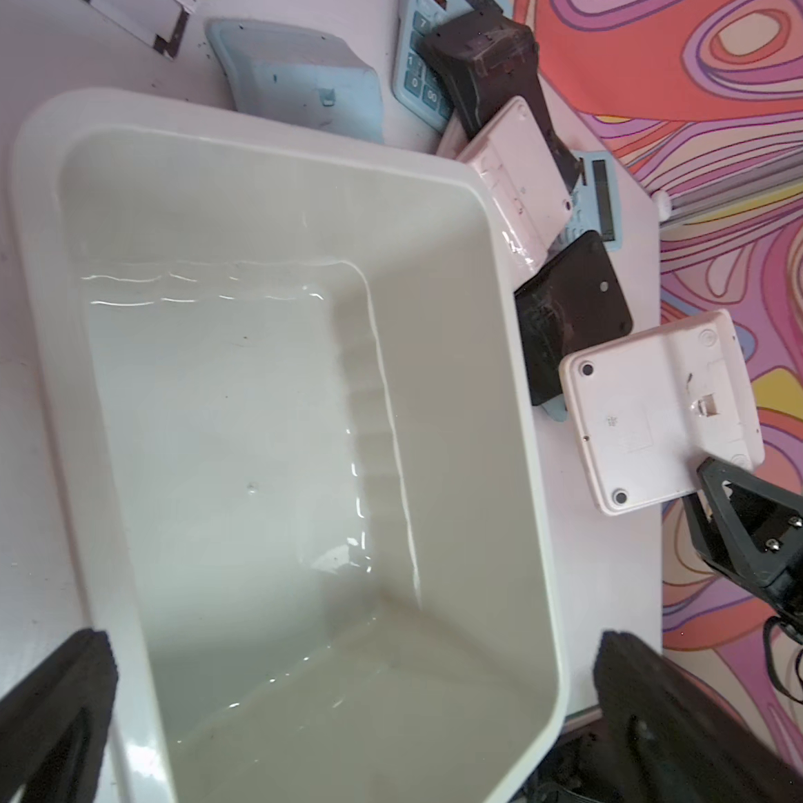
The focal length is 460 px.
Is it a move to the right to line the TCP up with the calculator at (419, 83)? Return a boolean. True
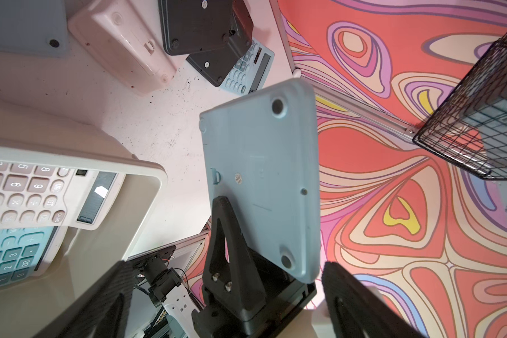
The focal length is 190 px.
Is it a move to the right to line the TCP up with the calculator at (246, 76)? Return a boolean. True
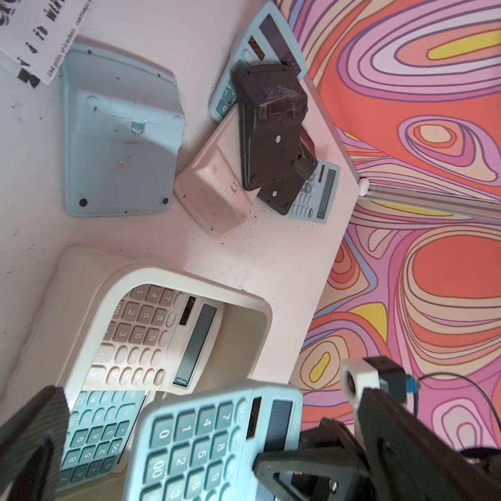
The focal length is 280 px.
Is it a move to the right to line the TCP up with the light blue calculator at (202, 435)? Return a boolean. False
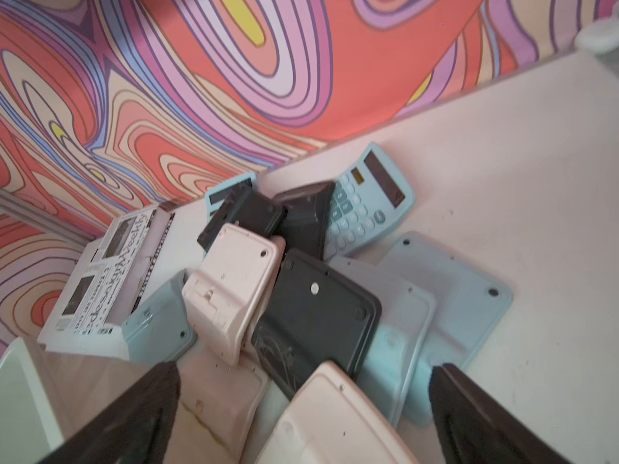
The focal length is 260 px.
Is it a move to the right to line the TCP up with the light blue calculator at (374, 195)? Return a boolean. True
